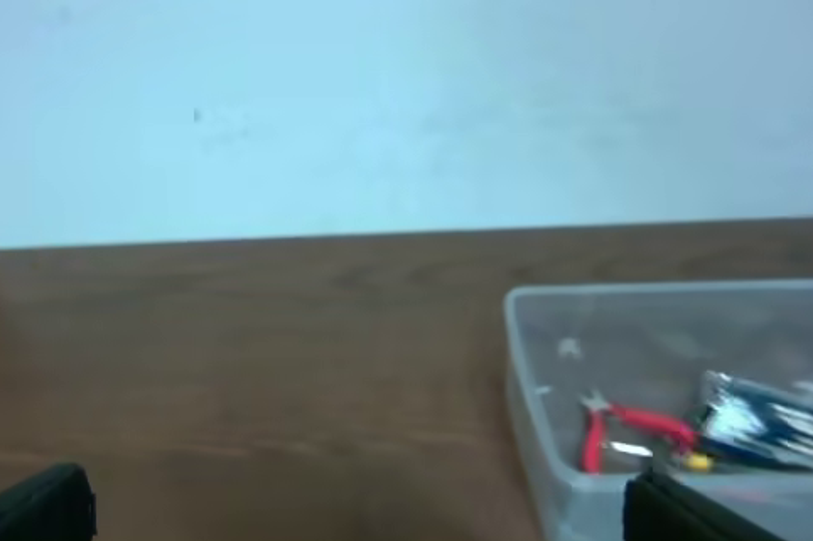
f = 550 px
How much further along its pointing direction must the tool tip go to reach the level of the container located at <577, 496>? Measure in cm. Round it. Return JSON. -> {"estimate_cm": 16}
Which side would I find the pliers located at <646, 418> on relative to my fingers, left or right? Return JSON. -> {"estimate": "right"}
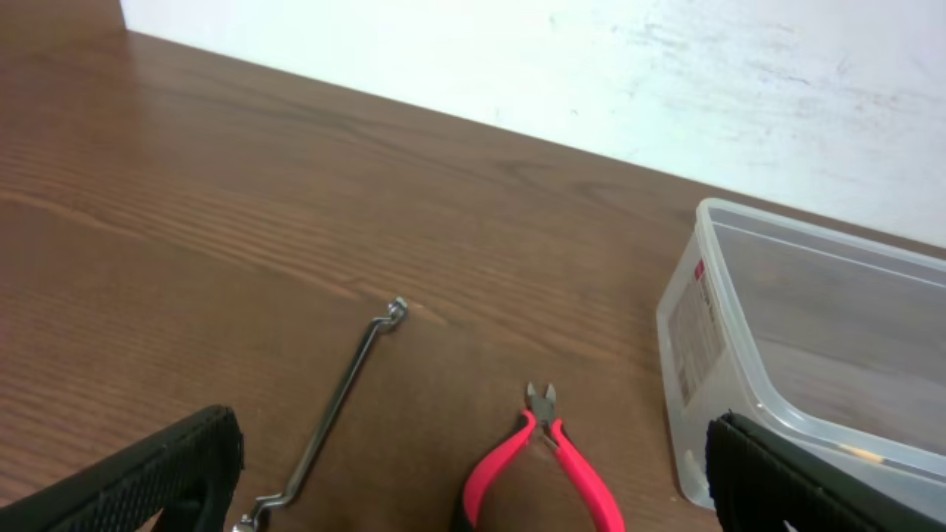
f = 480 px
How much further along its pointing direction must the tool tip go to reach the level of the metal wrench located at <339, 399>? Measure in cm. Round it. Return JSON. -> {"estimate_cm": 14}
Which side would I find the metal wrench located at <339, 399> on relative to my fingers, left or right? Return JSON. -> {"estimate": "left"}
